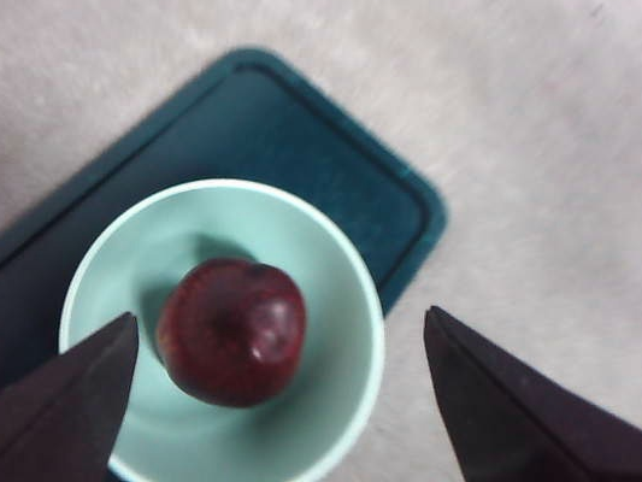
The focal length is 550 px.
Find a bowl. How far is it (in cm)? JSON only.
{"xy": [347, 264], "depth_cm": 23.8}
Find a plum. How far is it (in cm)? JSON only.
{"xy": [231, 331], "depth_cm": 20.6}
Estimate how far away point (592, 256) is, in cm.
33.7
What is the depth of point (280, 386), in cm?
21.7
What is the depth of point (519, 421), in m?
0.081
